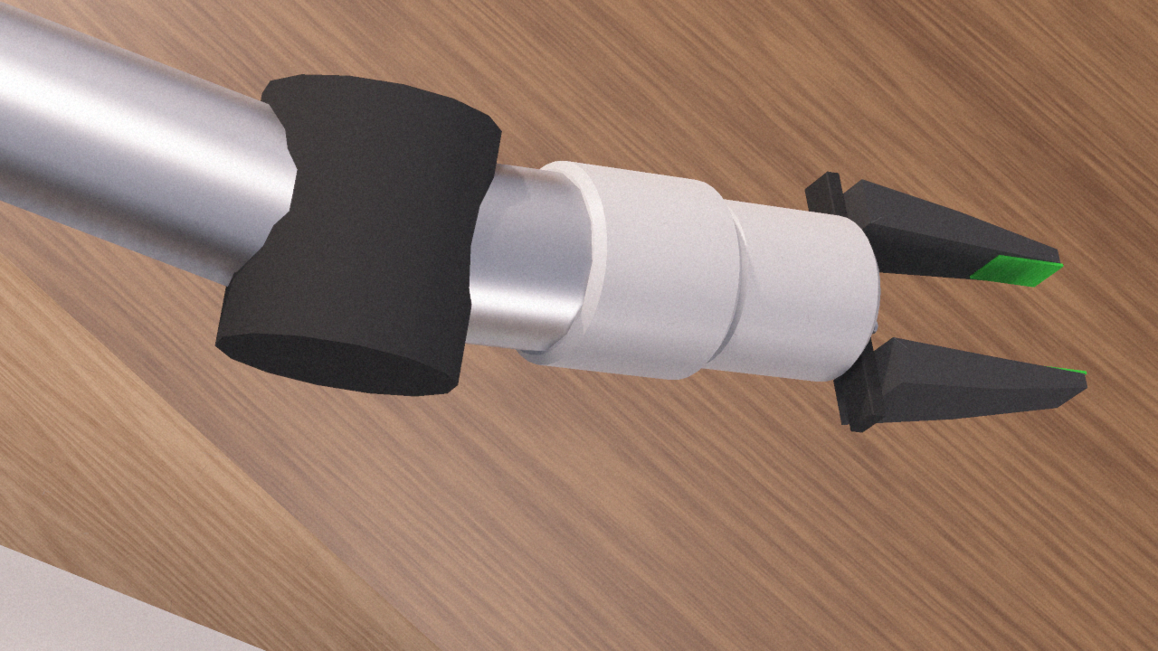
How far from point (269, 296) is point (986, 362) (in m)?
0.280

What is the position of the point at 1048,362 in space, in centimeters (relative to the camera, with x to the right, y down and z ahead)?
(28.9, 2.3, 246.6)

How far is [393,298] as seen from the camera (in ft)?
4.103

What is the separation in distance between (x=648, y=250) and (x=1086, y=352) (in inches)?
47.02

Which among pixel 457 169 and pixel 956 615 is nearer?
pixel 457 169

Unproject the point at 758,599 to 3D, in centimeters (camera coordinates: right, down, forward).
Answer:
(10.9, 16.6, 243.2)

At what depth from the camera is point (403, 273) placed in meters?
1.253

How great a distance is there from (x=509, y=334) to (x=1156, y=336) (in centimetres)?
122.6

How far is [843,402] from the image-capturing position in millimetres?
1393

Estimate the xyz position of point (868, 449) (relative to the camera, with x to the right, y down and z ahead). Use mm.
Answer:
(177, 76, 2452)

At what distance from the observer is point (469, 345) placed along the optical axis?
2462mm

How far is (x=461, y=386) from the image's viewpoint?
2.457 m

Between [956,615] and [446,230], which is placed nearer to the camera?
[446,230]

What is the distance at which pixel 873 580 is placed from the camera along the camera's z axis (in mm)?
2435

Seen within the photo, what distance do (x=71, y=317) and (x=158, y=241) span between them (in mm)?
440

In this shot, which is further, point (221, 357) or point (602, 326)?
point (221, 357)

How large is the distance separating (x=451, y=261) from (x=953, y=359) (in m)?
0.210

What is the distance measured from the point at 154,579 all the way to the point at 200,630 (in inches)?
1.15

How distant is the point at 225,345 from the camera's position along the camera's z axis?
4.197ft

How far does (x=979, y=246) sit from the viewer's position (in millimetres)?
1422

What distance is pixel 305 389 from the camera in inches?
96.65
